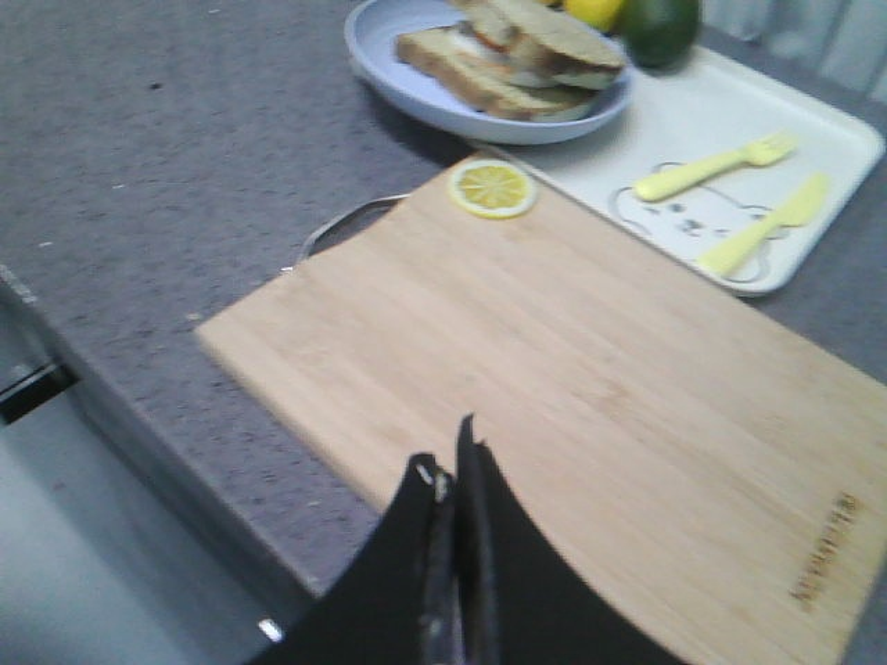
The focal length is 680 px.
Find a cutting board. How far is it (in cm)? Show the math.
Position in the image: (582, 374)
Edges: (311, 259), (871, 586)
Size in pixels = √((871 - 311)² + (586 - 259)²) = 648 px
Physical size ≈ 32.0 cm
Depth = focal length · physical size / size in pixels = 680 · 32.0 / 648 = 33.6 cm
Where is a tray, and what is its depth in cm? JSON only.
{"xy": [695, 126], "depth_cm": 56.3}
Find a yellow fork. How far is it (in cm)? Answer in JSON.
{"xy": [711, 165], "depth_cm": 51.1}
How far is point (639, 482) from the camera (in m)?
0.324
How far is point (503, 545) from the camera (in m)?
0.082
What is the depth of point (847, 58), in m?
0.634
